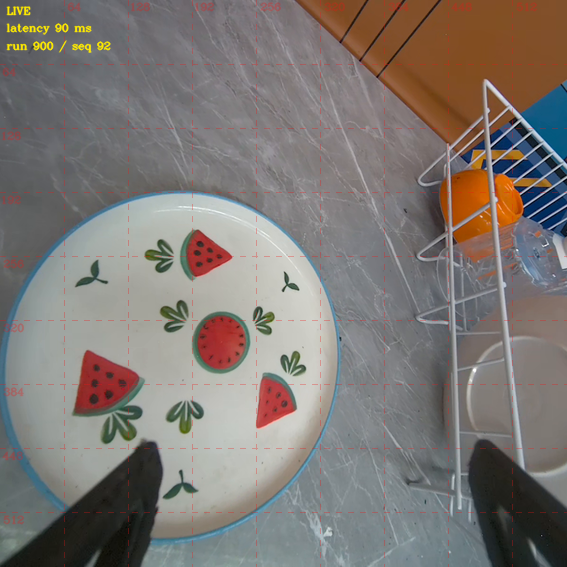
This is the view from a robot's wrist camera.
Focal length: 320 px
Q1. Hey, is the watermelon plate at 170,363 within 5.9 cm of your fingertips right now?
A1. no

